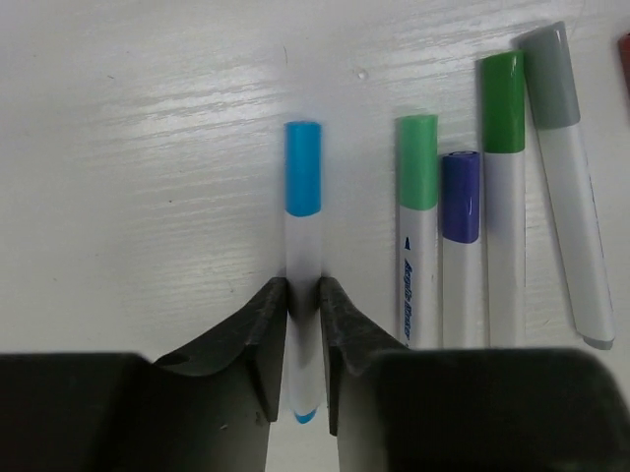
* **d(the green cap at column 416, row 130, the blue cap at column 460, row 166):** 1.9 centimetres.
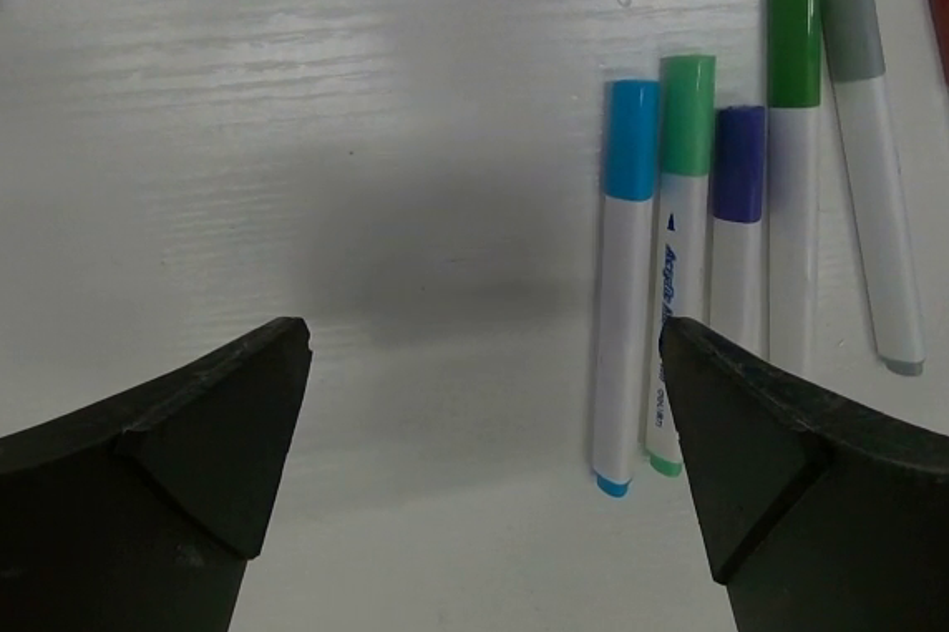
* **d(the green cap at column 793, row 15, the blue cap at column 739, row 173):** 4.1 centimetres.
